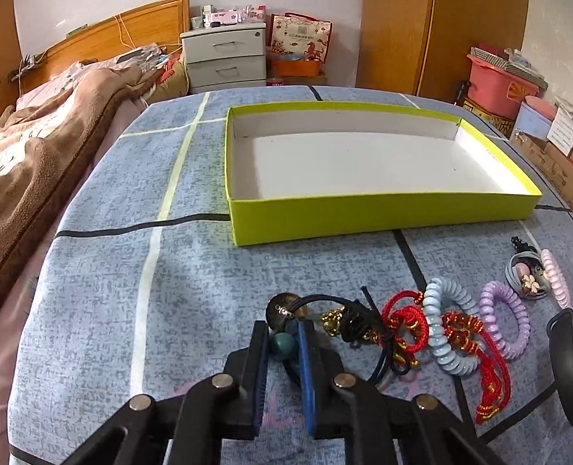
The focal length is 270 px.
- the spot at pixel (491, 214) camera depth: 17.0 cm
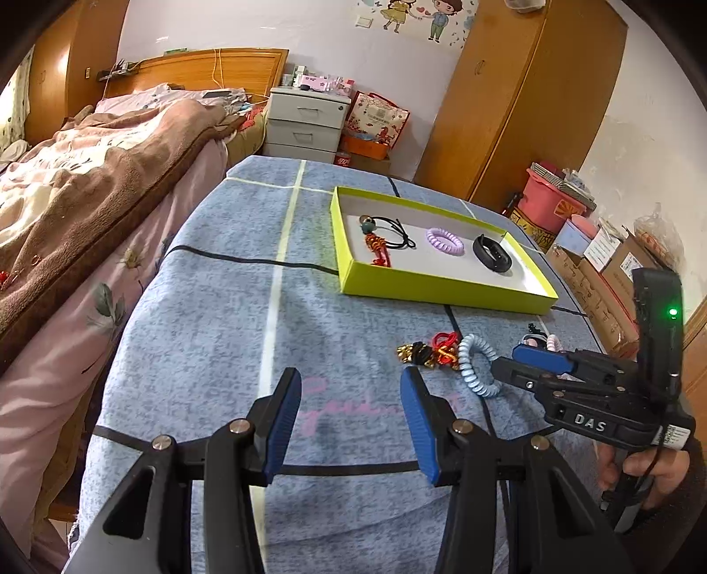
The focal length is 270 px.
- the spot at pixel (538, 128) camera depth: 78.6 cm
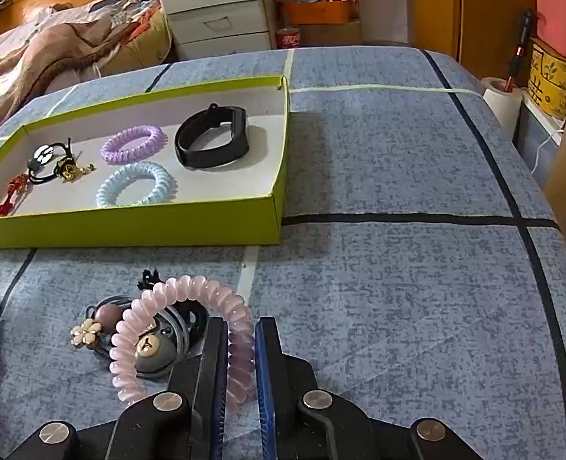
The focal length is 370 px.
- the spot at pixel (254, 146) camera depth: 25.8 cm
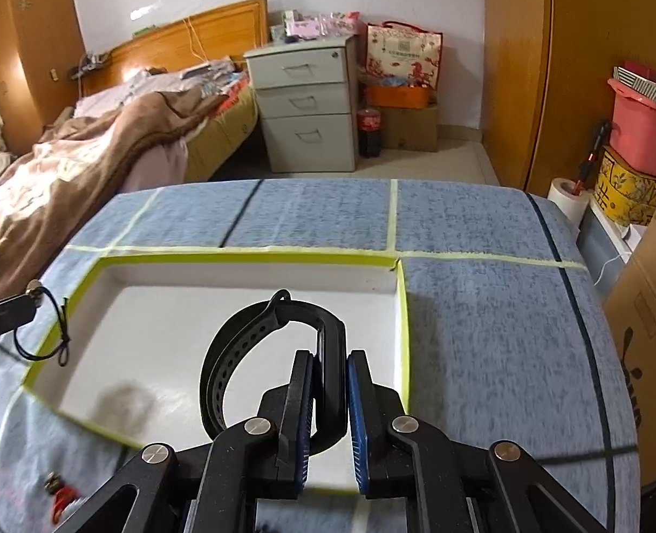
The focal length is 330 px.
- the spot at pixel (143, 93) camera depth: 128.2 cm
